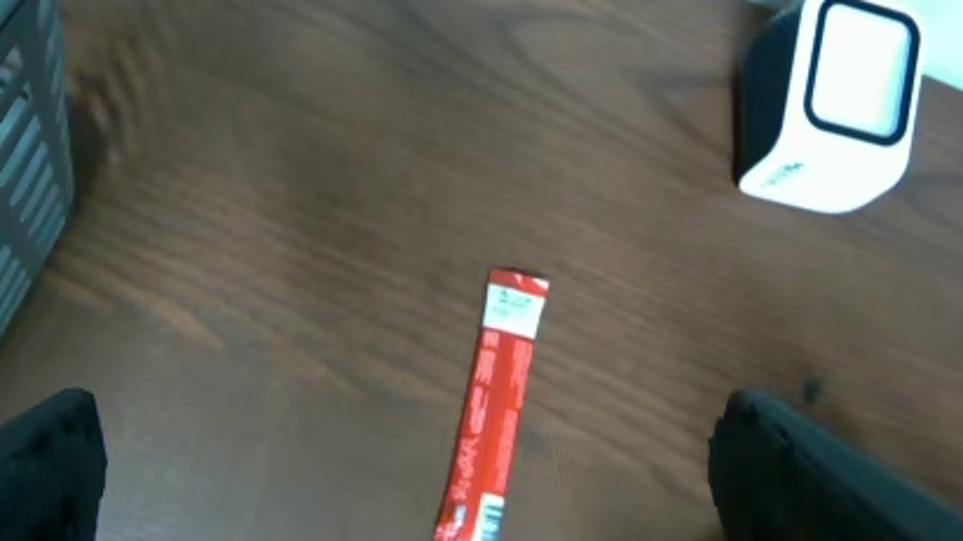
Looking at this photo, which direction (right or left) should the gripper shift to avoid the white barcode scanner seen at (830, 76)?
left

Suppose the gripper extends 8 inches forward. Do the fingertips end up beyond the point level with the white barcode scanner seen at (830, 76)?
no

